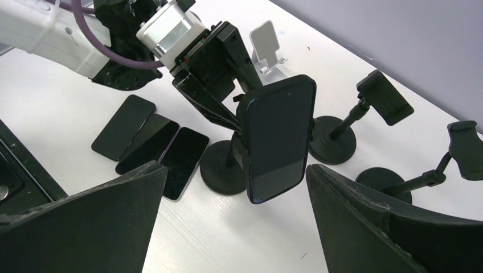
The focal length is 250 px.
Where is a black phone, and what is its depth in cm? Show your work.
Pixel: (180, 159)
Endpoints: (164, 155), (194, 170)
Span in pixels = sqrt((194 - 164)**2 + (170 - 155)**2) = 34 px
Actual span ~ 6.9 cm
Depth = focal length * actual span / span in pixels = 250 * 6.9 / 34 = 50.7 cm
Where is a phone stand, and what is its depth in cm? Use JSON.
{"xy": [332, 145], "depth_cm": 51.7}
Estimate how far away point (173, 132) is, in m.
0.52
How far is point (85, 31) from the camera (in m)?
0.24
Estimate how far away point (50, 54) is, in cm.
26.9
